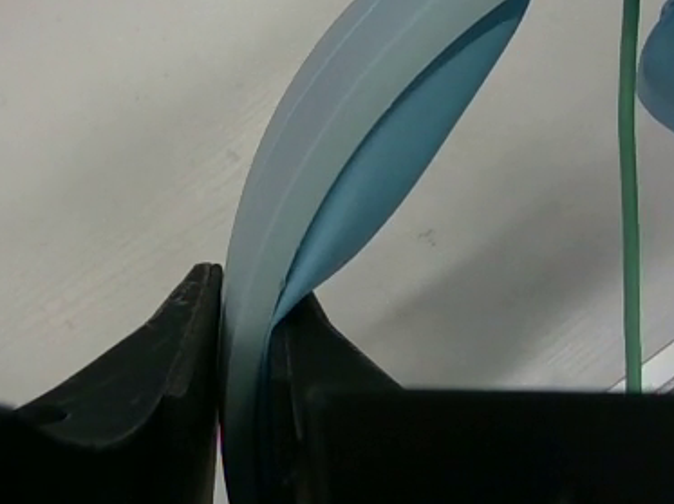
(1) From where this photo was taken, how far away is point 356,18? Write numbers in words.
Solution: One hundred nine millimetres.
(2) I want the one farther from the camera, point 393,452 or point 523,347.
Solution: Point 523,347.
(3) Estimate the camera's range to point 645,336. Write numbers in words.
Solution: Three hundred seventy-nine millimetres.
(4) depth of point 167,18
Write numbers in words.
Solution: Three hundred seventy-one millimetres.
(5) Depth reading at point 109,277? Write numbers in words.
Solution: Three hundred sixty-two millimetres.
(6) Point 192,125 is how far from the camera? Write numbers in words.
Solution: Three hundred sixty-nine millimetres.
